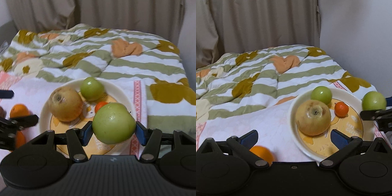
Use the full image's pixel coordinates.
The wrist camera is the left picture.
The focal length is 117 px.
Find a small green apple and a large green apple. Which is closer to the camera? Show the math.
Small green apple: pixel (92, 89), depth ≈ 23.7 cm
Large green apple: pixel (114, 123), depth ≈ 11.5 cm
Depths: 11.5 < 23.7
Closer: large green apple
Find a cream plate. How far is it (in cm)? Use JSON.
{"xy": [124, 95], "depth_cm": 24.4}
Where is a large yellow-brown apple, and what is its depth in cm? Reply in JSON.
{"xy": [65, 104], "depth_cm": 19.7}
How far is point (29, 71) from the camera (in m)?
0.643
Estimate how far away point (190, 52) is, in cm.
75.4
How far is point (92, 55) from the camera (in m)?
0.653
